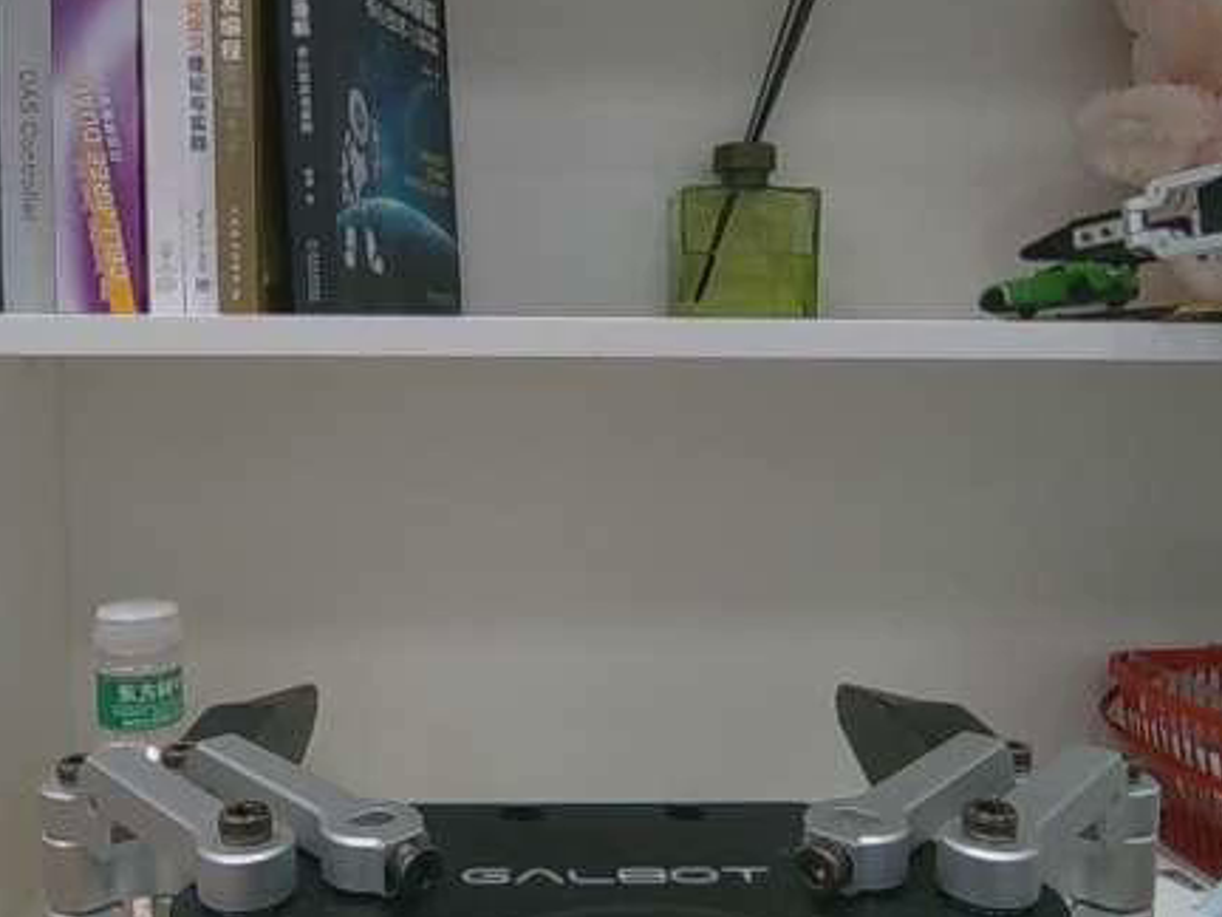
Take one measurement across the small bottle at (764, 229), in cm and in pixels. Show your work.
True span ≈ 9.5 cm
Edges: (671, 229), (818, 229)
Apparent span = 818 - 671 = 147 px
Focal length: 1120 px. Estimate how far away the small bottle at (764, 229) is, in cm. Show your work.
Distance = focal length * true span / apparent span = 1120 * 9.5 / 147 = 72.4 cm
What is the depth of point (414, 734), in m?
0.770
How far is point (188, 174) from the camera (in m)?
0.541
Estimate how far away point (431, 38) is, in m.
0.691
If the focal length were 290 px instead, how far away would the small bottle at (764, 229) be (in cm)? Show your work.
Distance = focal length * true span / apparent span = 290 * 9.5 / 147 = 18.7 cm
